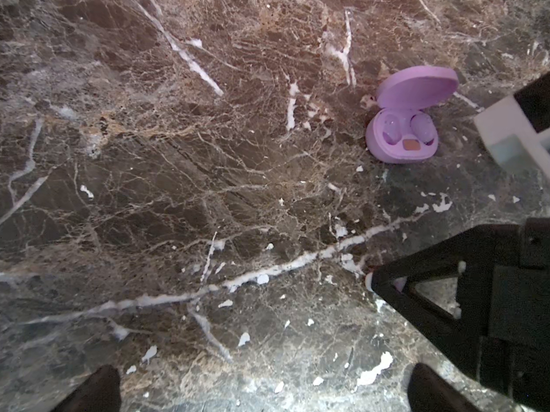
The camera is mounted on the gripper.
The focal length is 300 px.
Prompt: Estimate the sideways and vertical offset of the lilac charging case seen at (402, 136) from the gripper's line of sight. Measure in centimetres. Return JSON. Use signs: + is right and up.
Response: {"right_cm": 11.2, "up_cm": 3.5}

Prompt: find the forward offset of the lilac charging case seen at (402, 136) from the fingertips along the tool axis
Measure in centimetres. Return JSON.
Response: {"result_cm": 16.5}

